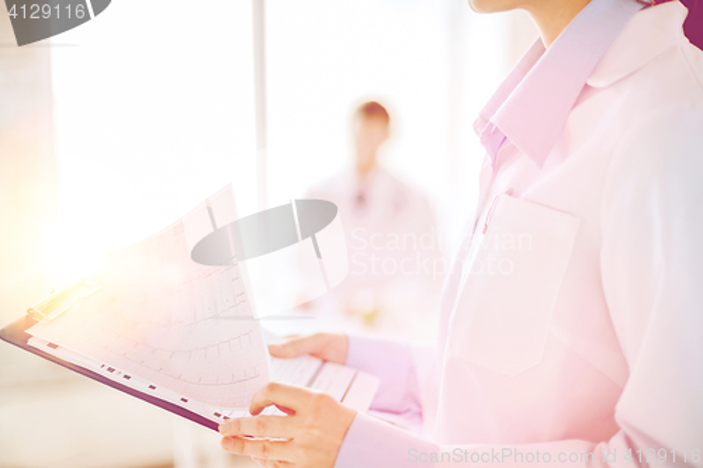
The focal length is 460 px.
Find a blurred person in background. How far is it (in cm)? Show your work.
Position in the image: (381, 239)
Edges: (362, 104), (398, 335)
Size in the image = √((398 - 362)² + (335 - 104)²) = 234 px
True size ≈ 81.9 cm
Depth = focal length × true size / size in the image = 460 × 81.9 / 234 = 161.0 cm
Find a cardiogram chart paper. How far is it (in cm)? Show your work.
Position in the image: (173, 315)
Edges: (80, 301), (263, 343)
Size in the image = √((263 - 80)² + (343 - 301)²) = 188 px
True size ≈ 20.1 cm
Depth = focal length × true size / size in the image = 460 × 20.1 / 188 = 49.2 cm
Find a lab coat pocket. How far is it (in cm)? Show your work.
Position in the image: (511, 286)
Edges: (485, 367), (537, 204)
Size in the image = √((537 - 485)² + (367 - 204)²) = 171 px
True size ≈ 17.8 cm
Depth = focal length × true size / size in the image = 460 × 17.8 / 171 = 47.9 cm
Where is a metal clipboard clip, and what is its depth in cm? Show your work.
Position in the image: (62, 300)
Edges: (31, 315), (97, 281)
Size in the image = √((97 - 31)² + (315 - 281)²) = 74 px
True size ≈ 7.5 cm
Depth = focal length × true size / size in the image = 460 × 7.5 / 74 = 46.6 cm
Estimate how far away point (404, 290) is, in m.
1.61
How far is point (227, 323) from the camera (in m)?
0.50
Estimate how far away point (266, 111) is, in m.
1.32
